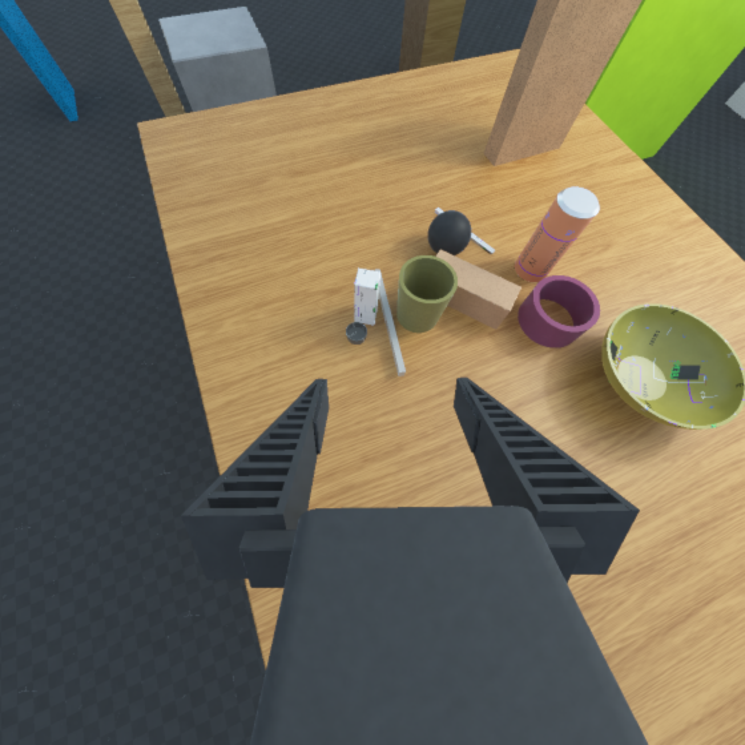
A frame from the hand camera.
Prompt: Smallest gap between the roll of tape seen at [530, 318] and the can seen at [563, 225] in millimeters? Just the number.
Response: 21

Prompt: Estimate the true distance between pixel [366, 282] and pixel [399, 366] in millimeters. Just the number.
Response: 118

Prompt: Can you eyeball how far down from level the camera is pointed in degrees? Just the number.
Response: 67

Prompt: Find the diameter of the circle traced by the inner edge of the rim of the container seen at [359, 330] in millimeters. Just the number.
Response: 28

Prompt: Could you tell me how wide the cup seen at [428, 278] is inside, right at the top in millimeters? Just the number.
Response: 65

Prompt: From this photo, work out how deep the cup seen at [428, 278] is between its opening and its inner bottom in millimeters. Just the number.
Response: 81

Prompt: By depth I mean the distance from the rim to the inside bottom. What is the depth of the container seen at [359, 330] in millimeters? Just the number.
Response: 11

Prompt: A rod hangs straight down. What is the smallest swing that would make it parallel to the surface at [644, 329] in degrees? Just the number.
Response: 46

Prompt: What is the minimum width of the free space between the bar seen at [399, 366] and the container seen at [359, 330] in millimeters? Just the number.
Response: 30

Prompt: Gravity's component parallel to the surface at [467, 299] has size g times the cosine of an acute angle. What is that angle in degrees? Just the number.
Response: 1

